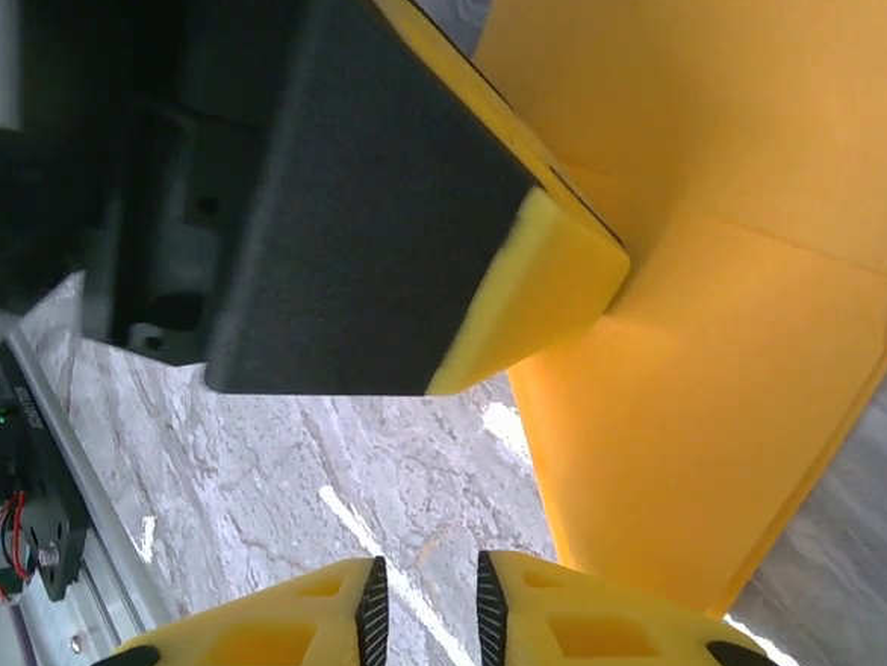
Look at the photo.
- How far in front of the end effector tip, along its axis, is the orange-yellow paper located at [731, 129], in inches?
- Approx. 1.3 in.
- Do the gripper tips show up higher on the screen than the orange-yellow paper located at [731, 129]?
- No.
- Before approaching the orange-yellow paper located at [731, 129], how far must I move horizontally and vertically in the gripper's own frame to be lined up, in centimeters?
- Go 4.9 cm to the right and 6.5 cm up.
